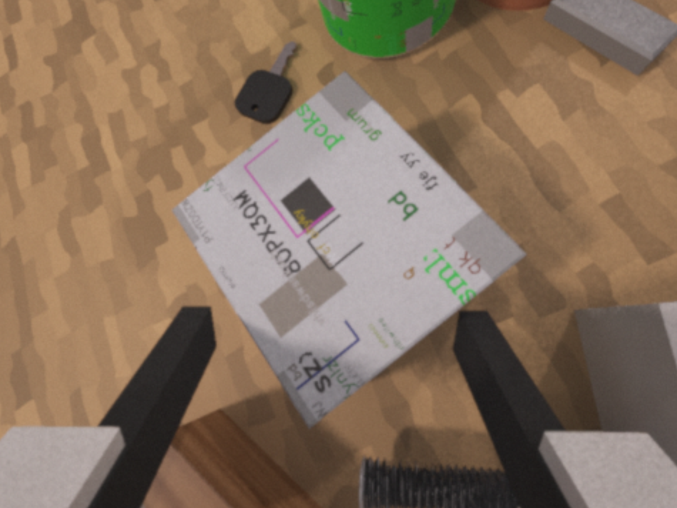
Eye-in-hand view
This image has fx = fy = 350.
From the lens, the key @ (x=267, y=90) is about 176mm away.
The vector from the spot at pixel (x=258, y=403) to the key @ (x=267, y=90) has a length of 147mm.
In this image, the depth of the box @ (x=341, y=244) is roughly 99mm.
